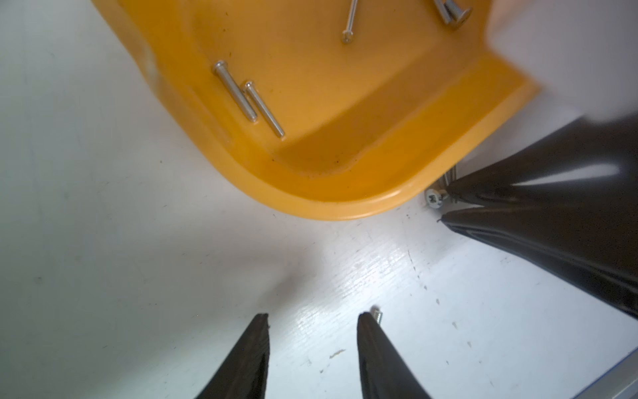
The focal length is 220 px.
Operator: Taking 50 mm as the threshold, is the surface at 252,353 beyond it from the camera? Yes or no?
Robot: yes
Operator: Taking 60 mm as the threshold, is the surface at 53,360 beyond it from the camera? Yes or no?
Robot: yes
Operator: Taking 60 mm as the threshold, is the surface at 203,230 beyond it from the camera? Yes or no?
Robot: yes
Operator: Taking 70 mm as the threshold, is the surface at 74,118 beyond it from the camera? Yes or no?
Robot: yes
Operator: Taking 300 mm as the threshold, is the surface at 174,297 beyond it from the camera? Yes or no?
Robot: no
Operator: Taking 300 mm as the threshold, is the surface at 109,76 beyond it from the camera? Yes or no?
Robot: no
